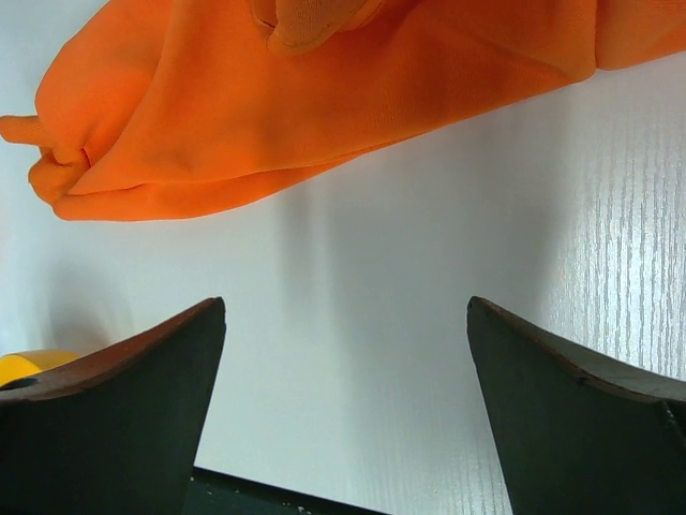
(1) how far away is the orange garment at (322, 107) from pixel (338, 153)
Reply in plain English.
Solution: About 26 mm, straight-line.
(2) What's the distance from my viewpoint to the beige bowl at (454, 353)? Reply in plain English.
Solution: There isn't a beige bowl in this view.
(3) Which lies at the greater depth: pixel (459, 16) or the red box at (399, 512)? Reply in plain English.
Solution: I can't answer that: there isn't a red box in the photo.
